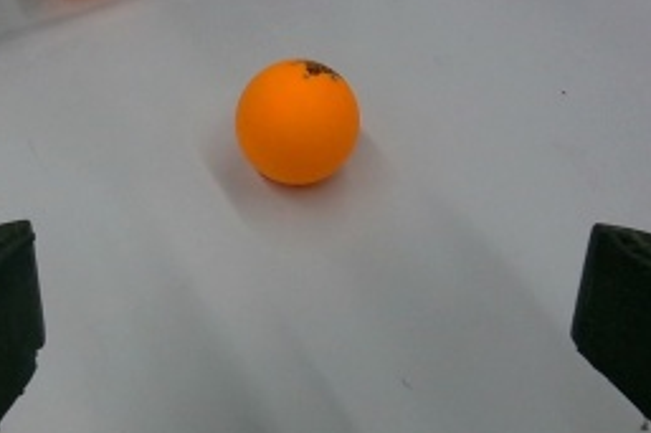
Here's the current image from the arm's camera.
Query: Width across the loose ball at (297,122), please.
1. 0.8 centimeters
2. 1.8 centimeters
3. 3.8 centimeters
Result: 3
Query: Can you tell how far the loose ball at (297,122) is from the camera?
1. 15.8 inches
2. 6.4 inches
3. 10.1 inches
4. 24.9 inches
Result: 2
